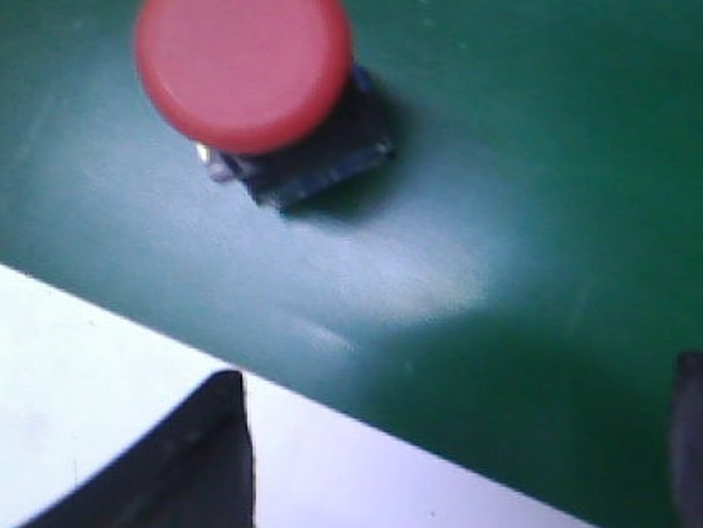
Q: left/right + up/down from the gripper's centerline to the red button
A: It needs 0.039 m left and 0.047 m up.
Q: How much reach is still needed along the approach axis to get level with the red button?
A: 0.049 m more.
